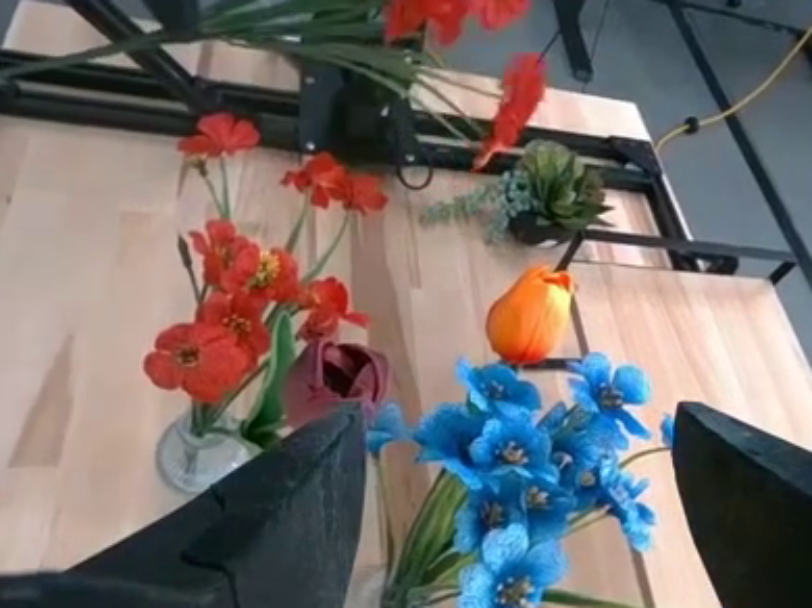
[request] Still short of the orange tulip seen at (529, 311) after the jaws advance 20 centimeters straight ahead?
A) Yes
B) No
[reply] B
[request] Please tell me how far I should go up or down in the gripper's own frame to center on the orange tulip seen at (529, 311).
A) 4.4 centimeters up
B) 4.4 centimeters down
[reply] B
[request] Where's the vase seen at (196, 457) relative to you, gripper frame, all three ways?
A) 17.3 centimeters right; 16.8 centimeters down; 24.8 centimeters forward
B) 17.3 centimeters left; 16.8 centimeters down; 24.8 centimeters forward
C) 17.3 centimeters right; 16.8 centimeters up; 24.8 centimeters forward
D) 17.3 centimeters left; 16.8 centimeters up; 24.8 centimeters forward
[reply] B
